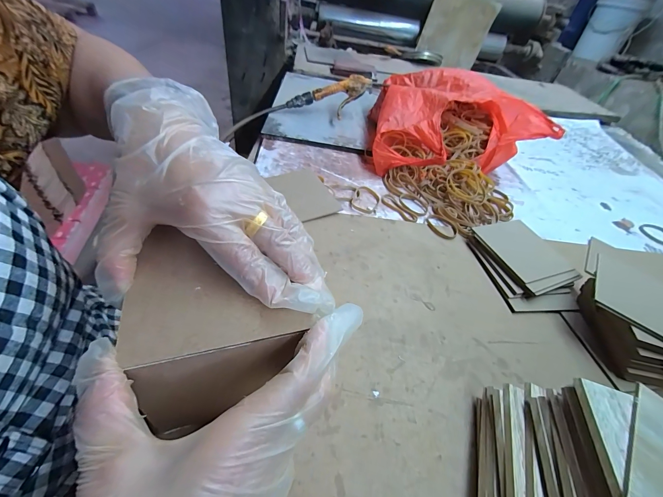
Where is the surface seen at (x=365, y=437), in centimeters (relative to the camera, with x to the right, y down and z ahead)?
(2.8, 15.5, 23.9)

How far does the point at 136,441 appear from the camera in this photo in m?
0.123

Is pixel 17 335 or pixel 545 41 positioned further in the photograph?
pixel 545 41

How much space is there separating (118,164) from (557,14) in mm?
1786

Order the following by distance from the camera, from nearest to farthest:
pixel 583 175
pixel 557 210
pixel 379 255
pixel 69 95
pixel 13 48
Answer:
pixel 13 48 < pixel 69 95 < pixel 379 255 < pixel 557 210 < pixel 583 175

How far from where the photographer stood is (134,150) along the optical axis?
17.4 cm

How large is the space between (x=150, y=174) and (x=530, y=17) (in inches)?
68.57

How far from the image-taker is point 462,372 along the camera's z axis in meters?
0.295

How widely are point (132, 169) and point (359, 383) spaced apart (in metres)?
0.245

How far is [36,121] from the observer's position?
0.733 ft

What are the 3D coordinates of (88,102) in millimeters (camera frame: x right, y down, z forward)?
(-204, -123, 245)

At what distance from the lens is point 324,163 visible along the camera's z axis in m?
0.542

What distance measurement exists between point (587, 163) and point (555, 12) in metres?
0.951

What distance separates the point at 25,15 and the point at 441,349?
455mm

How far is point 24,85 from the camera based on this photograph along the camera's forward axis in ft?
0.697

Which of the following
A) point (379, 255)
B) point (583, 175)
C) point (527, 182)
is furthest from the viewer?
point (583, 175)

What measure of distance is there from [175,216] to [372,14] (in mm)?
1396

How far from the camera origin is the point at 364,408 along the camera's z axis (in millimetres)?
256

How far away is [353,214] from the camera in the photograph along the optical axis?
1.461 feet

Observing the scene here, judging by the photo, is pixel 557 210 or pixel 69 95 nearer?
pixel 69 95

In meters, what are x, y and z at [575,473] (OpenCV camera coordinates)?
(0.165, 0.152, 0.197)

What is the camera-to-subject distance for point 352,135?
2.048 ft
